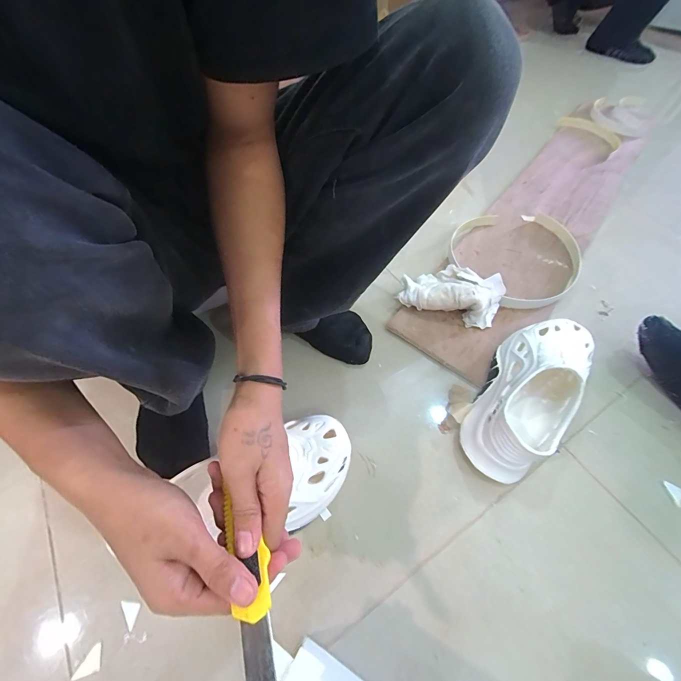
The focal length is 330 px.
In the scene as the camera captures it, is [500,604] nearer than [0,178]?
No

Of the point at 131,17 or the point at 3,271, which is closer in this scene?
the point at 3,271

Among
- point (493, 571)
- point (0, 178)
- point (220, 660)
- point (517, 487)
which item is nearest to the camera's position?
point (0, 178)

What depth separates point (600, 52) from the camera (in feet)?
4.234

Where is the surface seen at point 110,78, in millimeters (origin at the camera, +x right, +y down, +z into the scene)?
(-127, -145, 185)

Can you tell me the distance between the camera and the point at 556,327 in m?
0.488

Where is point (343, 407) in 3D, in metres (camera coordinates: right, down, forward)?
(0.004, 0.098, 0.483)

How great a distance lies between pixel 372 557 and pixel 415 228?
364 mm

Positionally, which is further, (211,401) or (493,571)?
(211,401)

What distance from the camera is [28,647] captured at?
0.334 m

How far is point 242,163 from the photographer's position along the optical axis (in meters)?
0.284

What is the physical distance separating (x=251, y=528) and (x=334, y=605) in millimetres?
201

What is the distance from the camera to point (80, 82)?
17.5 centimetres

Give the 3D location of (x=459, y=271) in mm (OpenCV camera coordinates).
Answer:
(206, -120, 577)

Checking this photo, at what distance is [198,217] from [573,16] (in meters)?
2.014

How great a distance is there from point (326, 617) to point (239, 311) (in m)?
0.330

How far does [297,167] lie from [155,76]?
130 millimetres

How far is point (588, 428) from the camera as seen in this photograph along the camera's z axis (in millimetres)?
471

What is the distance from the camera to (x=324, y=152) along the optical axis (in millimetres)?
283

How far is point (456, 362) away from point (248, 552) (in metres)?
0.397

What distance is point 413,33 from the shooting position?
216 mm

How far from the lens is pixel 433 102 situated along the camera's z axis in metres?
0.223

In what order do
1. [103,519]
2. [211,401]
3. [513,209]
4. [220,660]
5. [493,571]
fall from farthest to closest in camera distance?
[513,209] → [211,401] → [493,571] → [220,660] → [103,519]
